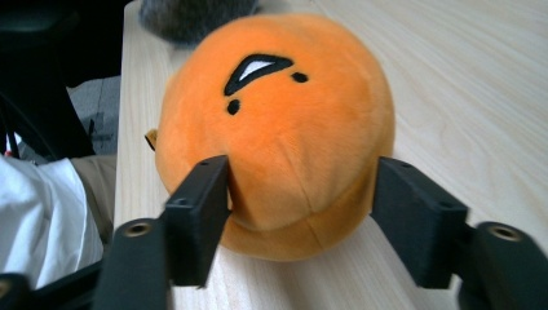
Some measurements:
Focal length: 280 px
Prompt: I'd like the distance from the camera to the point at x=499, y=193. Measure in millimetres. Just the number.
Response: 170

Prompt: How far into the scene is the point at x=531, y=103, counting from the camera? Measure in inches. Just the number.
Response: 8.3

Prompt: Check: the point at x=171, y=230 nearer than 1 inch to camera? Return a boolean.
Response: False

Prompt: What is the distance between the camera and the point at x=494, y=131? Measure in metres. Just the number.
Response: 0.200

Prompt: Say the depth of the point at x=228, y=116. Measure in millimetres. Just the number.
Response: 105

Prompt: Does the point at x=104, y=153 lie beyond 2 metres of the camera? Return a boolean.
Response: False

